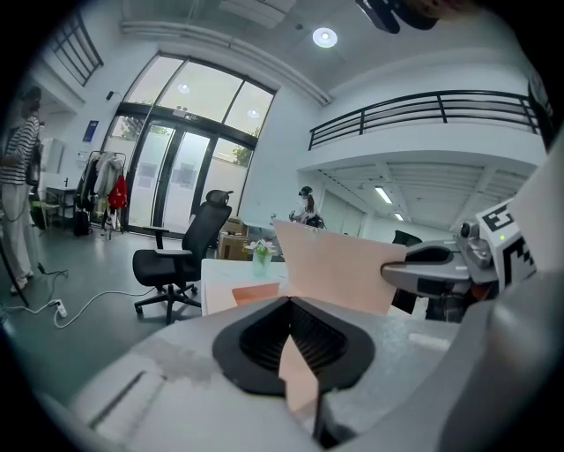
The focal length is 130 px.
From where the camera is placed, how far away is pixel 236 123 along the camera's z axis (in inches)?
95.41

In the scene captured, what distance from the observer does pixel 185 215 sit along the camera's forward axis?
238.8 centimetres

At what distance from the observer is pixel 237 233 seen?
7.903 ft

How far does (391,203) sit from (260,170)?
11.819 feet

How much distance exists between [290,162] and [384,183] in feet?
7.748

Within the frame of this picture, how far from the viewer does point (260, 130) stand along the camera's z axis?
271.7 cm

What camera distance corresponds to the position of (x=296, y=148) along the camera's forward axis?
3039 mm

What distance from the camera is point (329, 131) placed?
265.1 cm

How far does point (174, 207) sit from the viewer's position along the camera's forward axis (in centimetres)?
223.7

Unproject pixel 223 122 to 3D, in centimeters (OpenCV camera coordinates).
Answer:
(-135.0, -232.5, 226.6)

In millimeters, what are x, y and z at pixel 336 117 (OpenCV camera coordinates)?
(1172, -2579, 2427)

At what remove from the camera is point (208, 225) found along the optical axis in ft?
3.308

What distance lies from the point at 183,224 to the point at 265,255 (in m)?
2.810

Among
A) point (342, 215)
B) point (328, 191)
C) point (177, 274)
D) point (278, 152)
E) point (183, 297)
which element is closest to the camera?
point (177, 274)

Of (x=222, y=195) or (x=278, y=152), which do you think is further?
(x=278, y=152)

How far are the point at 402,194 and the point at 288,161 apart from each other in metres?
3.181

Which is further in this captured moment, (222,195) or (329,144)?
(329,144)

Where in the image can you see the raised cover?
[339, 264]
